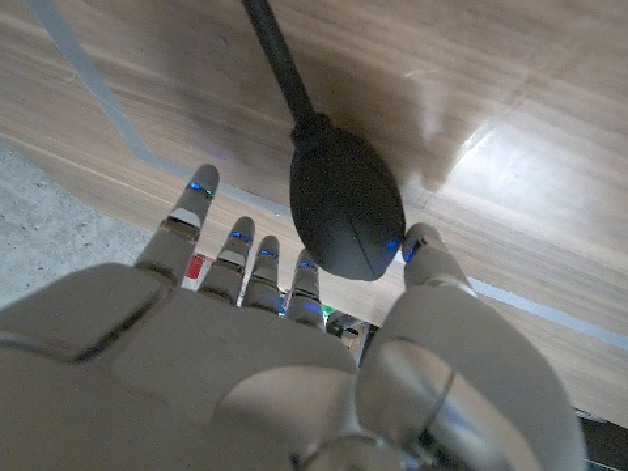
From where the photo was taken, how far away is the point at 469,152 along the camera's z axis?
0.121 metres

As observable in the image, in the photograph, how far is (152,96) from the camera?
0.168 metres

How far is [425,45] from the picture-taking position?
0.093m

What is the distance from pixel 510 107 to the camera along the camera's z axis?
100 mm

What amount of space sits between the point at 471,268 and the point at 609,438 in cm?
75.7

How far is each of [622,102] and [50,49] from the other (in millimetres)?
260

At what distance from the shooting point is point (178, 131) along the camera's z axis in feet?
0.618

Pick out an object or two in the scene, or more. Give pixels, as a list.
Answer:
- air blower [346,208]

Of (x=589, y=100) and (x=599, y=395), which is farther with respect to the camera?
(x=599, y=395)

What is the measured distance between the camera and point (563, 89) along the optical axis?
9.0 centimetres

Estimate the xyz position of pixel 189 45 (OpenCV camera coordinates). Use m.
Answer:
(-0.054, -0.076, 0.128)

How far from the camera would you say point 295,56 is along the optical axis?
0.114 metres

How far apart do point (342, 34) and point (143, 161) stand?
0.214 meters

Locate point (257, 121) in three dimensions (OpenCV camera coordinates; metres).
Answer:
(-0.030, -0.055, 0.153)

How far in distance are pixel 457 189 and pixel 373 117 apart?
5.4 cm

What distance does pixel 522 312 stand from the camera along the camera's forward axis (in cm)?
22.6

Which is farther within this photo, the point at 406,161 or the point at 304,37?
the point at 406,161

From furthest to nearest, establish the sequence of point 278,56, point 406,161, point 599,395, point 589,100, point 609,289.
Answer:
point 599,395 > point 609,289 > point 406,161 > point 278,56 > point 589,100
